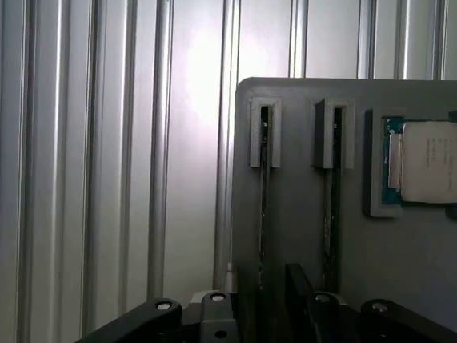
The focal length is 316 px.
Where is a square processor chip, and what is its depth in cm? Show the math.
Pixel: (435, 158)
Edges: (433, 203), (435, 121)
Size in the image = sqrt((435 - 433)**2 + (203 - 121)**2) = 82 px
True size ~ 4.3 cm
Depth = focal length * true size / size in the image = 316 * 4.3 / 82 = 16.6 cm
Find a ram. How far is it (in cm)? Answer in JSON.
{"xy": [264, 198], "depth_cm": 17.4}
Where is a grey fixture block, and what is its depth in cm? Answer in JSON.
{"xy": [302, 158], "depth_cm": 17.7}
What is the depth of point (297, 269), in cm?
13.4
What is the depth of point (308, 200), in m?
0.177
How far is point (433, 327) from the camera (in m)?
0.089
